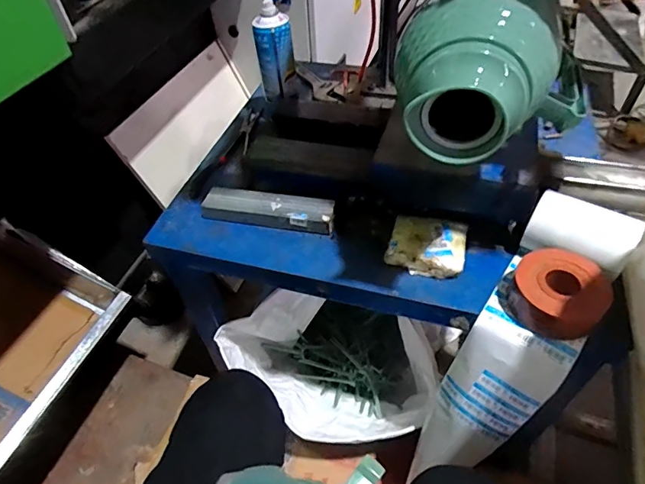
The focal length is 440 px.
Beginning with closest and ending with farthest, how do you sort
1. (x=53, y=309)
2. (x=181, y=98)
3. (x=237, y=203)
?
(x=237, y=203) < (x=53, y=309) < (x=181, y=98)

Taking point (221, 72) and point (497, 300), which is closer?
point (497, 300)

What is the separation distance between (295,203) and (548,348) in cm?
37.6

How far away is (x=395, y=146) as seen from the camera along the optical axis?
1.890 ft

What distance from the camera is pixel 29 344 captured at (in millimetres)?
978

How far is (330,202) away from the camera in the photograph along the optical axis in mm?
649

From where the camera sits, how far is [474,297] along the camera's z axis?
1.872 feet

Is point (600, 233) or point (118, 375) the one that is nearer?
point (600, 233)

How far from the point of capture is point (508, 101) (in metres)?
0.368

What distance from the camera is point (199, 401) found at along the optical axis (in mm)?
540

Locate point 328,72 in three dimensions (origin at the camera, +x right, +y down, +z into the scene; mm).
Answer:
(12, -381, 987)

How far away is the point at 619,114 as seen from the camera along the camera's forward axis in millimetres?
1906

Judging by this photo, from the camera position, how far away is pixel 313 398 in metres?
0.898

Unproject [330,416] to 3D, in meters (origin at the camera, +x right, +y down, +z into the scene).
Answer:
(0.014, 0.338, 0.850)

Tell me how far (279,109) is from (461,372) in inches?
20.97

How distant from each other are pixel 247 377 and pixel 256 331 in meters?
0.335

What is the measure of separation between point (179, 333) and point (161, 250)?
694 millimetres

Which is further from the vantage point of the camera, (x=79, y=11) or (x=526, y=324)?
(x=79, y=11)

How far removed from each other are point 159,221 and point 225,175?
141 millimetres

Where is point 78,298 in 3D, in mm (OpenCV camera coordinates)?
(-592, 136, 1037)

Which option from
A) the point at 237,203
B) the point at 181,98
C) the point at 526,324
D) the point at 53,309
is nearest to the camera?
the point at 526,324

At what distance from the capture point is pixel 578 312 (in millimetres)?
495

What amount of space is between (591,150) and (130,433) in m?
1.110
